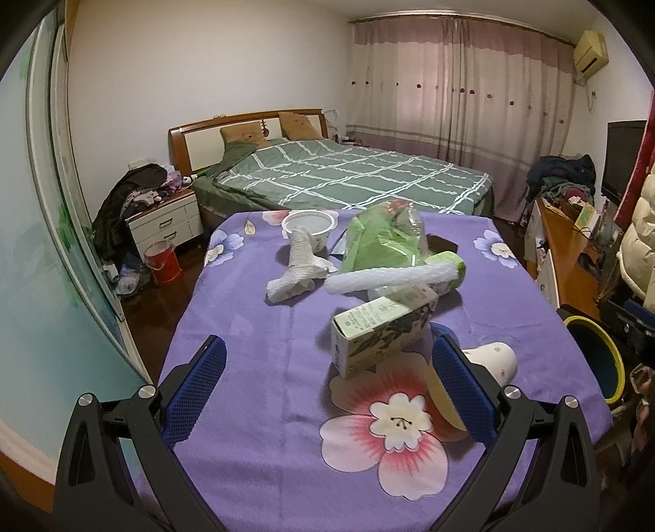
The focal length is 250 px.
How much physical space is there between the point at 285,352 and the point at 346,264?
15.4 centimetres

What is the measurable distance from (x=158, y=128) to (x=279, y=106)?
4.430 ft

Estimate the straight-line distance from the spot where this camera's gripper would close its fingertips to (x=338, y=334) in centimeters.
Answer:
9.2

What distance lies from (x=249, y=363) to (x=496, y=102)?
320.1 cm

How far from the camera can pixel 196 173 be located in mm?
1846

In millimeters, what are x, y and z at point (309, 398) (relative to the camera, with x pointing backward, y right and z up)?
(-231, -17, -131)

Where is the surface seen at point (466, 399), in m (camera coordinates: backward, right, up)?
(-0.072, 0.051, -0.048)

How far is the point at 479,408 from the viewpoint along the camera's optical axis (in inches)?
2.48

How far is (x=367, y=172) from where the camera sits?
1632mm

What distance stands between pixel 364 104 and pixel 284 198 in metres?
2.666

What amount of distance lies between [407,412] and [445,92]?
128.39 inches

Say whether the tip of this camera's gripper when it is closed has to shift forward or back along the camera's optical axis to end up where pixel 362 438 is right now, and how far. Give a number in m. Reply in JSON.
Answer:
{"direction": "forward", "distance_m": 0.063}

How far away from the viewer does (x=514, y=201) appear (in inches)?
86.44

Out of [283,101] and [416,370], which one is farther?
[283,101]

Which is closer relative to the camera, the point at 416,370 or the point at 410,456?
the point at 410,456

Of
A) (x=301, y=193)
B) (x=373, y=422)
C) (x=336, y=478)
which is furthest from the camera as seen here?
(x=301, y=193)

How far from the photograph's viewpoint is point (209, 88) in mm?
1677

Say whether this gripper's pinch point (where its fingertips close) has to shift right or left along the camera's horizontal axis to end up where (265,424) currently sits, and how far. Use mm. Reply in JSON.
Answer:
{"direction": "left", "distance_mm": 58}

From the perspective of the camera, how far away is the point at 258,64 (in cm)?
188.8

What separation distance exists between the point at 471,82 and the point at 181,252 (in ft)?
11.352

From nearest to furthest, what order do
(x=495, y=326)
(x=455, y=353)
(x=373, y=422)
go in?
(x=455, y=353), (x=373, y=422), (x=495, y=326)

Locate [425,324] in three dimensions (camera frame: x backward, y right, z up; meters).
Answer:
(-0.270, 0.114, -0.064)

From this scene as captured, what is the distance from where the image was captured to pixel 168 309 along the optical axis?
1327 millimetres

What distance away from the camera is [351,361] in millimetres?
230

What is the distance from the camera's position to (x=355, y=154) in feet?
7.231

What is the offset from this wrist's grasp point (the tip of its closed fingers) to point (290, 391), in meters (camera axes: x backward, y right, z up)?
(-0.107, -0.037, -0.092)

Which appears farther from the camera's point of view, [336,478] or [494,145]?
[494,145]
